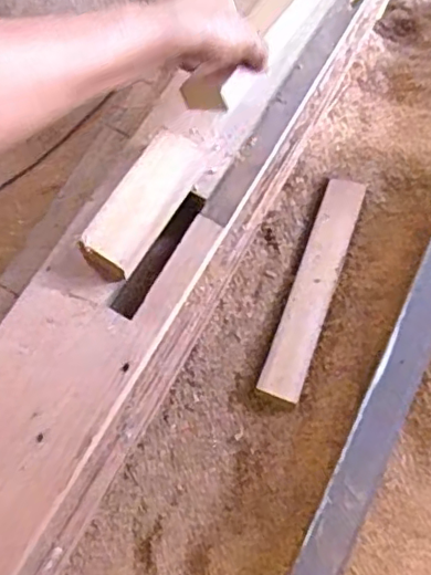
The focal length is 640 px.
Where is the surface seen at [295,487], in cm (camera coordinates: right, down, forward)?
(9.1, 23.3, 77.5)

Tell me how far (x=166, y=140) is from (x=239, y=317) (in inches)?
12.04

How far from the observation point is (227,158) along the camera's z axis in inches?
25.72

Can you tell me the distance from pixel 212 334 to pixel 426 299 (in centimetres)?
26.2

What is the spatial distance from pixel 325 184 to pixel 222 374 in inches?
12.45

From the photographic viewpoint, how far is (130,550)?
2.463ft

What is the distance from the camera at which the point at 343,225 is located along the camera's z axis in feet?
2.928

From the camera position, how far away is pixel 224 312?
829 mm

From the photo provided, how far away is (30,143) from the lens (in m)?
1.404

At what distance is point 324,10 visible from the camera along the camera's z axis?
716 millimetres

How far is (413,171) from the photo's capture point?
3.069 feet

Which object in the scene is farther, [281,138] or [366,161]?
[366,161]

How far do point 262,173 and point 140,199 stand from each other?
0.523 ft

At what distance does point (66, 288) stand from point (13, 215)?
35.25 inches

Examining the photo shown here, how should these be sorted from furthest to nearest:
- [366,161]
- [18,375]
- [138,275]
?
1. [366,161]
2. [138,275]
3. [18,375]

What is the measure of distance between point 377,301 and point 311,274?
3.52 inches

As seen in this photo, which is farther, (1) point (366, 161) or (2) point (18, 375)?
(1) point (366, 161)

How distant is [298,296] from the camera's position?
2.777 ft

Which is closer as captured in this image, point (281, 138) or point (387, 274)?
point (281, 138)

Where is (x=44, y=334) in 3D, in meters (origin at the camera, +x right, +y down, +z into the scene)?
(-0.159, 0.043, 0.583)

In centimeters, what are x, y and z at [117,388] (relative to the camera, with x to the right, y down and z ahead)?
(-8.9, 9.0, 57.2)

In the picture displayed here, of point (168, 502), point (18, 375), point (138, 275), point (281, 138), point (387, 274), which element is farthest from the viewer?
point (387, 274)

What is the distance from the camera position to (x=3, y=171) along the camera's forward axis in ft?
4.693
